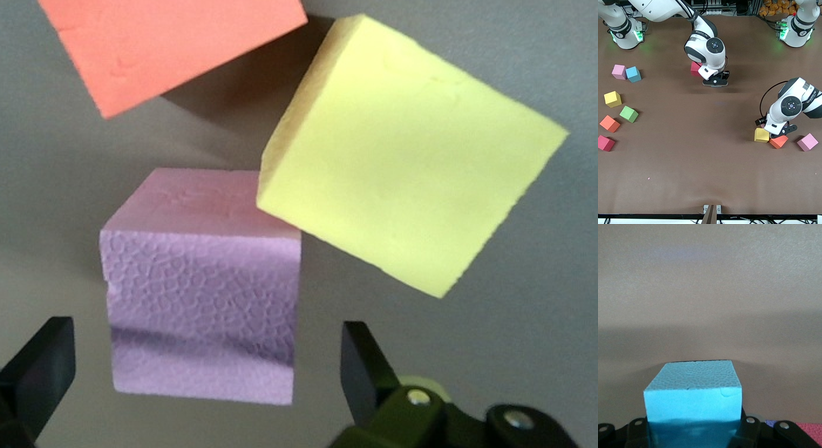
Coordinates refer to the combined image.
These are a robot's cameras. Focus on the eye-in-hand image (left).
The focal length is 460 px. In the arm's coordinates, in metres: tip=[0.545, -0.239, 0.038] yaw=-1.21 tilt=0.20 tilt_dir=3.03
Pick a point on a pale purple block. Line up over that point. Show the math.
Pale purple block: at (205, 284)
Going straight down, the gripper lands at: (208, 344)
Error right in the picture ~ 0.004 m
Error up in the picture ~ 0.035 m
Picture right, in the arm's axes = (cos(yaw), sin(yaw)) = (cos(-1.21), sin(-1.21)) = (0.353, -0.936)
Picture up, in the arm's axes = (-sin(yaw), cos(yaw)) = (0.936, 0.353)
Move = error right * picture right + error up * picture up = 0.004 * (0.353, -0.936) + 0.035 * (0.936, 0.353) = (0.034, 0.009) m
Goal = tip + move = (0.545, -0.239) + (0.034, 0.009) = (0.579, -0.230) m
Distance to move = sqrt(0.034**2 + 0.009**2) = 0.035 m
Lined up before the move (within 0.02 m)? 0.035 >= 0.02, so no
